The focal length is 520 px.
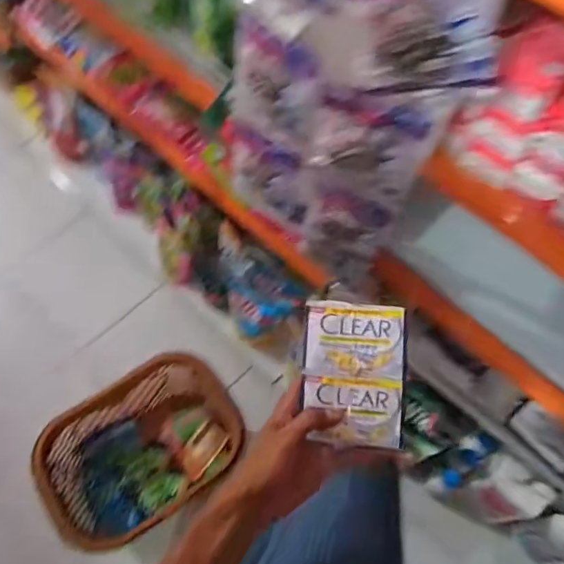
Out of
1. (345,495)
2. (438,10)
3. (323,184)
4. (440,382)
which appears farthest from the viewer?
(440,382)

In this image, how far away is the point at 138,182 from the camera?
1159 mm

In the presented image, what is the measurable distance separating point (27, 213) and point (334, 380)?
182.0 cm

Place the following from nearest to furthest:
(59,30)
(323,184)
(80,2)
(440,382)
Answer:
(323,184) < (440,382) < (80,2) < (59,30)

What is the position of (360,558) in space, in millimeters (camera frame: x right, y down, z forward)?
(97, 343, 643)

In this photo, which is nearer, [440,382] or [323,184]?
[323,184]

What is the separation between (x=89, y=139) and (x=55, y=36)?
0.739 feet

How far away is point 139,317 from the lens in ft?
3.90

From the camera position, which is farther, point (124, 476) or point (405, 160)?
point (124, 476)

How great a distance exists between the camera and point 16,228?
1.93 metres

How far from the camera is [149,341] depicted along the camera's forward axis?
1202 mm

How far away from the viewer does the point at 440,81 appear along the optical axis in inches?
14.00

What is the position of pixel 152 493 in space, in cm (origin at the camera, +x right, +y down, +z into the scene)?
(-25.2, 41.1, 100.6)

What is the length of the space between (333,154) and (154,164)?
0.77 meters

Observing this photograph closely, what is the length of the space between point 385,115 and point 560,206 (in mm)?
163

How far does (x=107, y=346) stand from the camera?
116.3 centimetres

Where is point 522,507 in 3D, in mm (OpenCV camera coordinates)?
(385, 360, 830)

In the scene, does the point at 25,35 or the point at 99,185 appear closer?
the point at 25,35

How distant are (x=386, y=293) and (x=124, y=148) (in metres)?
0.69

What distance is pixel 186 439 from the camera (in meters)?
1.06

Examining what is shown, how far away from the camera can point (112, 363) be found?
1.17 metres

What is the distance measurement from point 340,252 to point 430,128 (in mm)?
192

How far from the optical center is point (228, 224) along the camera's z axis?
102.2cm
